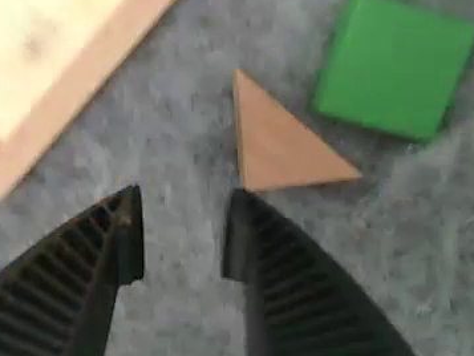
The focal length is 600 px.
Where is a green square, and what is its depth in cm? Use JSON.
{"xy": [389, 75], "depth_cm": 16.4}
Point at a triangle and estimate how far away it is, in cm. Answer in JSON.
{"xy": [280, 154], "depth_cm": 17.1}
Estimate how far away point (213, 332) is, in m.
0.190
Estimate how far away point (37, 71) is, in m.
0.164
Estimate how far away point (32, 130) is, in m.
0.165
